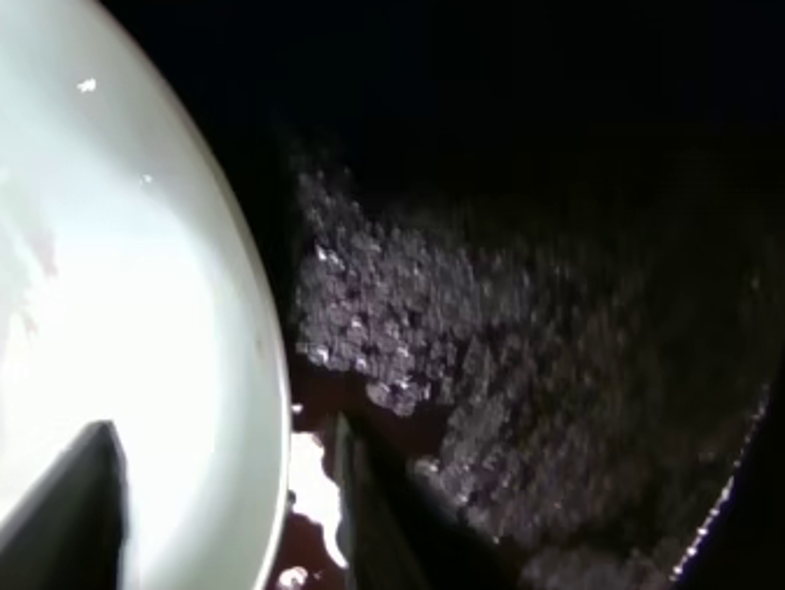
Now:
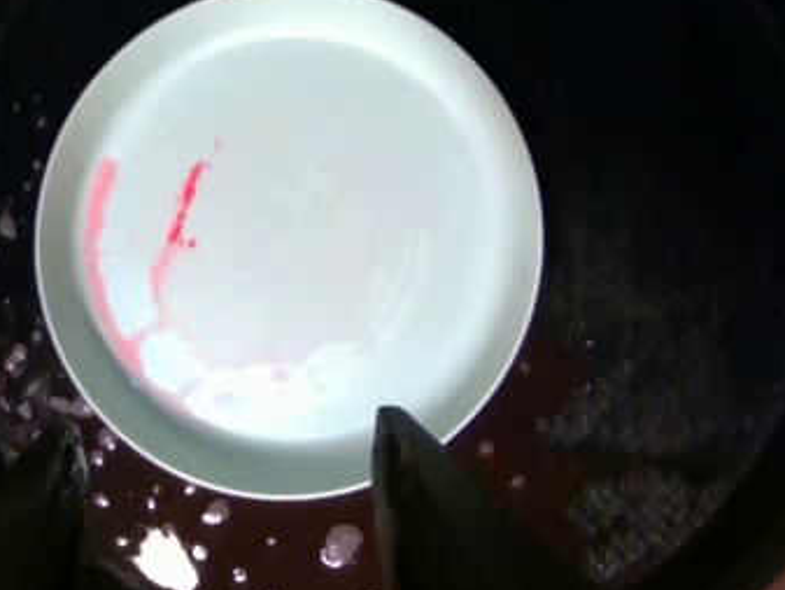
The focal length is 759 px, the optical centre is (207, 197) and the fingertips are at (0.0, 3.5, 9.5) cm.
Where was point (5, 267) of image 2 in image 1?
out of view
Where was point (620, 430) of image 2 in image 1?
[500, 513]
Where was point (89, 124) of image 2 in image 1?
out of view
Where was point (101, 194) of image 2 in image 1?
out of view
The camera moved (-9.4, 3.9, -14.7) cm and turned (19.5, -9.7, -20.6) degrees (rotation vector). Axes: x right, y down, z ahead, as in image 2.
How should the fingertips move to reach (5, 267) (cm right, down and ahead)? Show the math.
In image 1: out of view, so can't triangulate
Estimated depth ≈ 32.4 cm
Right of the camera = (x - centre x) × depth / focal length = (5 - 207) × 32.4 / 759 = -8.6 cm
Down from the camera = (y - centre y) × depth / focal length = (267 - 197) × 32.4 / 759 = 3.0 cm
Offset = (right, down, depth) - fingertips = (-8.6, 3.0, 32.4) - (0.0, 3.5, 9.5) = (-8.6, -0.5, 22.9) cm
Between the fingers? no
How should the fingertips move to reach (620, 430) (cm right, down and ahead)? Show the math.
In image 1: (500, 513)
Lens distortion: small
Corrected for the turn = (500, 513) rotated by (-19.5, 9.7, 20.6) degrees = (526, 1084)
Parallax in y = 1084 - 430 = 654 px
Pixels from centre = 1084 - 197 = 887 px
Depth = (focal length × move down - pixels from centre × move ahead) / parallax = (759 × 3.9 - 887 × (-14.7)) / 654 = (2960.1 - (-13038.9)) / 654 = 15999 / 654 = 24.5 cm
Right of the camera ≈ 13.5 cm
Down from the camera ≈ 7.6 cm
Offset = (right, down, depth) - fingertips = (13.5, 7.6, 24.5) - (0.0, 3.5, 9.5) = (13.5, 4.1, 15.0) cm
Between the fingers? no
